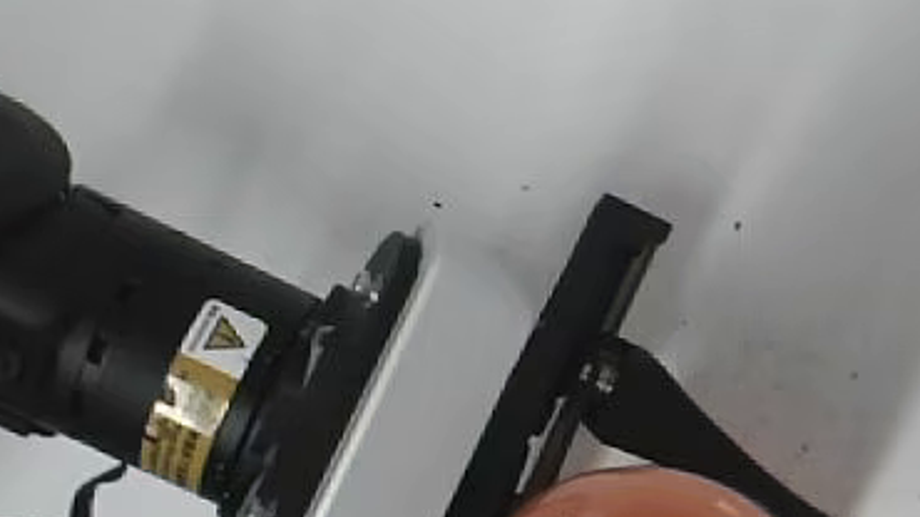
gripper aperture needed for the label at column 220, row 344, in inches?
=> 0.6 inches
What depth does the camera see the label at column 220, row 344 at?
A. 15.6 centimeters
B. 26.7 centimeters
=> B
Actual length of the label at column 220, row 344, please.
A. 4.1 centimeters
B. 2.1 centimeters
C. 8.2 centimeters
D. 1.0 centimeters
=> A
